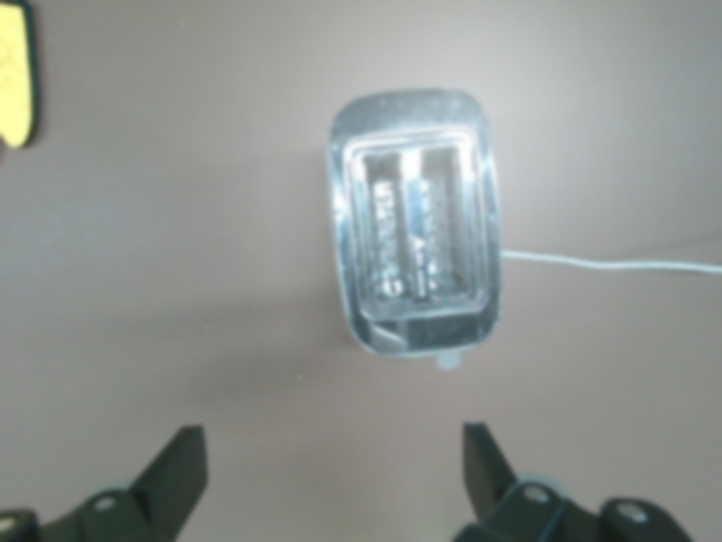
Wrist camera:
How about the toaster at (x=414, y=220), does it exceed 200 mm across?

No

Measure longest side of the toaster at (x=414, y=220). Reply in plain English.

Looks like 244 mm.

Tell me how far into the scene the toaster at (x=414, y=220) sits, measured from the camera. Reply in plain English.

I'd say 402 mm.

